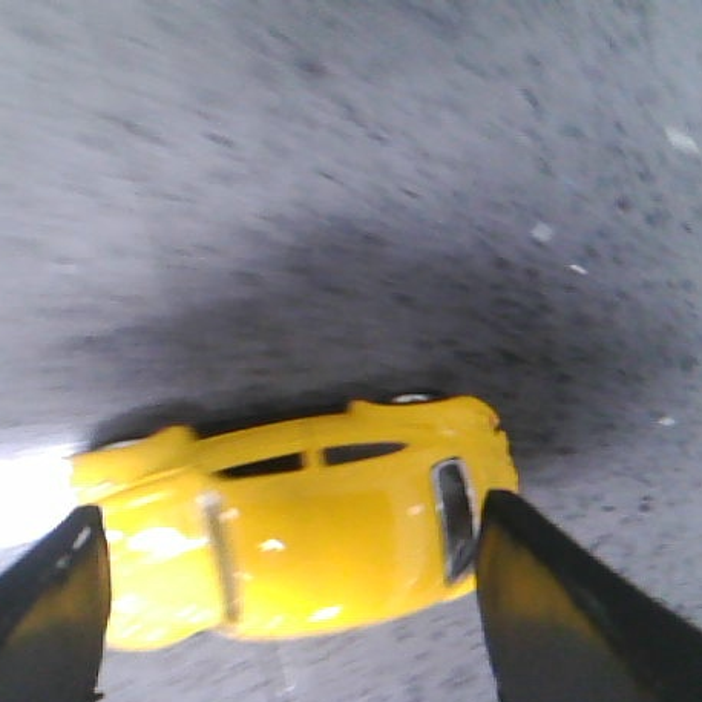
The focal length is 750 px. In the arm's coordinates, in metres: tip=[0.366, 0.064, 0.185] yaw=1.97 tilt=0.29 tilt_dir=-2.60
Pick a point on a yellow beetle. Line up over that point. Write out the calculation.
Yellow beetle: pixel (330, 521)
Where the gripper would land: (313, 506)
Error right in the image ≈ 0.003 m
Error up in the image ≈ -0.003 m
Image right, in the arm's axes = (cos(yaw), sin(yaw)) = (cos(1.97), sin(1.97)) = (-0.389, 0.921)
Image up, in the arm's axes = (-sin(yaw), cos(yaw)) = (-0.921, -0.389)
Move = error right × image right + error up × image up = 0.003 × (-0.389, 0.921) + (-0.003) × (-0.921, -0.389) = (0.002, 0.004) m
Goal = tip + move = (0.366, 0.064) + (0.002, 0.004) = (0.368, 0.068) m
Length of the move = √(0.002² + 0.004²) = 0.004 m
Lined up before the move (within 0.02 m)? 0.004 < 0.02, so yes
